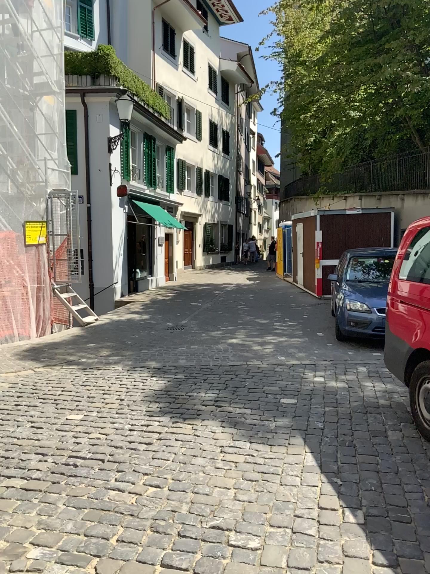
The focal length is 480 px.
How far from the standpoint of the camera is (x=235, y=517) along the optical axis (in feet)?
8.98

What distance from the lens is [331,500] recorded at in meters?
2.91

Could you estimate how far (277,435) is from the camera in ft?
13.1

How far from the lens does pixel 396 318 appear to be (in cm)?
443

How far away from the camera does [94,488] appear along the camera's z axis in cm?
301

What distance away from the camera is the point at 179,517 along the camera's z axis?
2.72 meters

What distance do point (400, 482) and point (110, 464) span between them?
1.98 metres

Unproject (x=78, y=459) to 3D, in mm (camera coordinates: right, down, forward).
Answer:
(-988, 1250, 3438)

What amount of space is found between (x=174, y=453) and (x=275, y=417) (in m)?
1.16

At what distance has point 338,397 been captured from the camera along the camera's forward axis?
4852 mm

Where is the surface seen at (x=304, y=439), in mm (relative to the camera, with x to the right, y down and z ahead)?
(719, 1249, 3883)

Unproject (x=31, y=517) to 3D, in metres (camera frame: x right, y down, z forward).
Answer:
(-1.03, 1.30, 2.67)

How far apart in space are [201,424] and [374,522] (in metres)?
1.83

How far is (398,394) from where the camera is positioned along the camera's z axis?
16.1 feet

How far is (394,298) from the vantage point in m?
4.54
